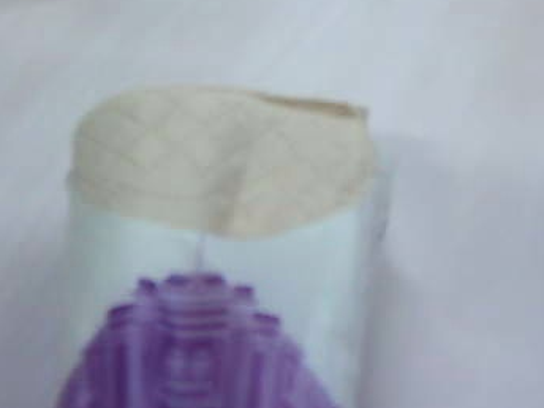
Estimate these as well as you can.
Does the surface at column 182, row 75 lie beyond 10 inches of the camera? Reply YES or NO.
NO
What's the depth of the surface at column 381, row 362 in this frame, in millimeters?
123
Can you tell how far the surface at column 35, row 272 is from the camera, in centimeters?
13.9
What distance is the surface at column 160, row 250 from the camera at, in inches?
3.5
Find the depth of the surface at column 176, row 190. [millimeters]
97
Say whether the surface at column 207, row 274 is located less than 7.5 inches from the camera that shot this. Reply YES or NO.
YES
